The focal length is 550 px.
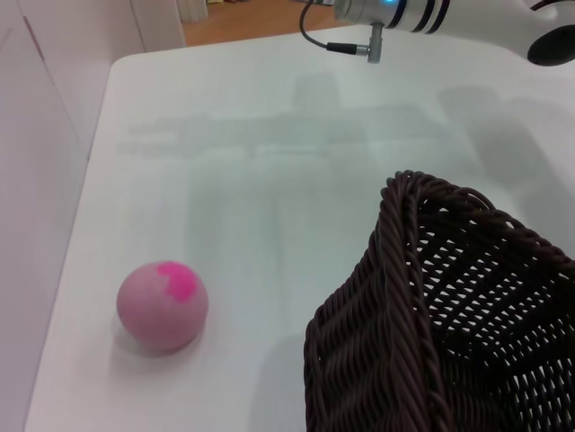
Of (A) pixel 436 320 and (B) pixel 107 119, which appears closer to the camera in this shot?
(A) pixel 436 320

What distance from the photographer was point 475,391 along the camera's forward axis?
15.13 inches

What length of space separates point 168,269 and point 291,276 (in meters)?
0.11

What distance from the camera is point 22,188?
0.43m

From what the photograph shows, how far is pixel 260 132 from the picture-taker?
61.8 centimetres

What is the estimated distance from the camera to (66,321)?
45.0 cm

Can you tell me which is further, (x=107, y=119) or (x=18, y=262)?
(x=107, y=119)

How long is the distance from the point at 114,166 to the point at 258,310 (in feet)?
0.83

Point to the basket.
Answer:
[404, 307]

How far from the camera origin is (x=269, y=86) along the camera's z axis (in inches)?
26.83

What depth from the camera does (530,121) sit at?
59.9cm

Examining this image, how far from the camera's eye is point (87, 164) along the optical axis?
0.59 metres

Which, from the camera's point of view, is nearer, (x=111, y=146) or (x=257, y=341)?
(x=257, y=341)

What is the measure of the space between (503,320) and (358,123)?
30.5 centimetres

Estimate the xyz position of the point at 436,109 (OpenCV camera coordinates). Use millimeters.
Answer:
(175, -124, 624)

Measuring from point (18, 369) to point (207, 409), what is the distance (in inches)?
5.31

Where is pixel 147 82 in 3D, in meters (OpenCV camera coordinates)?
(-0.172, -0.176, 0.710)

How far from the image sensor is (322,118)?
0.63 meters
